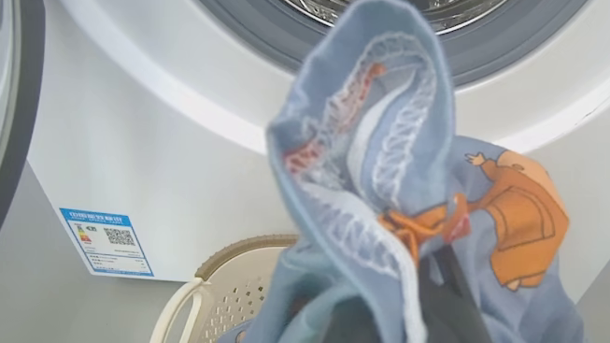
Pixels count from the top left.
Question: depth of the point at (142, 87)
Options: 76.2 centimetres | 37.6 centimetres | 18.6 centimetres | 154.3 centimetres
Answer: 37.6 centimetres

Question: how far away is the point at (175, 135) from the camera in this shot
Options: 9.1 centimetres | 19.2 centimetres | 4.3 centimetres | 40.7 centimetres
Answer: 40.7 centimetres

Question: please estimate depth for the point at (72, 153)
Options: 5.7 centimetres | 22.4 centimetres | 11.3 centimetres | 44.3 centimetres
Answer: 44.3 centimetres

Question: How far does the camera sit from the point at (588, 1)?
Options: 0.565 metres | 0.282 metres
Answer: 0.282 metres

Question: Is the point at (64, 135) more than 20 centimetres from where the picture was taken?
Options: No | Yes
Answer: Yes

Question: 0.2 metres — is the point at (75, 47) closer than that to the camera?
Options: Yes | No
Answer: No

